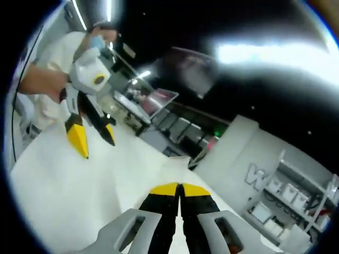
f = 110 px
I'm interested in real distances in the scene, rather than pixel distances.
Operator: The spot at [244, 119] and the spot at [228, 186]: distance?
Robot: 1.89 m
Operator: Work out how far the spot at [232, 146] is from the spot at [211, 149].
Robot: 0.56 m
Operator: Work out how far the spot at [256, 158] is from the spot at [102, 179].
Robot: 3.07 m
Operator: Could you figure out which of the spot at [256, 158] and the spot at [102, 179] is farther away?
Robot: The spot at [256, 158]
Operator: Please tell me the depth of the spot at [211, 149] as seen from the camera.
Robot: 2.79 m
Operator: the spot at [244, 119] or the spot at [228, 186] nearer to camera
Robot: The spot at [228, 186]
